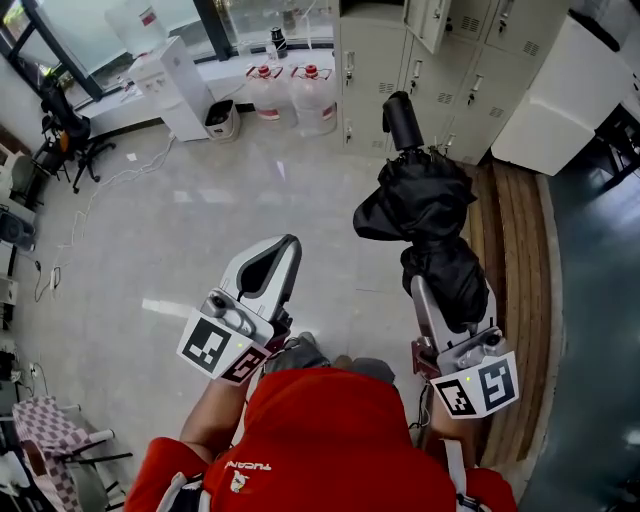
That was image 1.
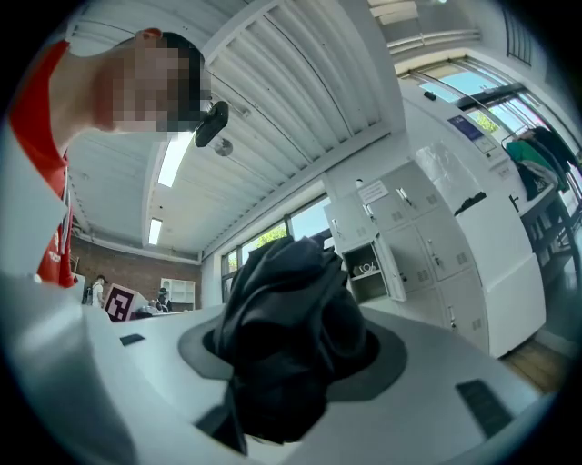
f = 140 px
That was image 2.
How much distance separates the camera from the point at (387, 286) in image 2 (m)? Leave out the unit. 0.78
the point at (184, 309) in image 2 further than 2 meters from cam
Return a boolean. True
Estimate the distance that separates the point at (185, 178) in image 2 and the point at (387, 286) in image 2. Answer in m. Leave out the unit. 2.82
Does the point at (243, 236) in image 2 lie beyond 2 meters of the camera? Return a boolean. True
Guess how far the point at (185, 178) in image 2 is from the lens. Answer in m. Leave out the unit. 1.78
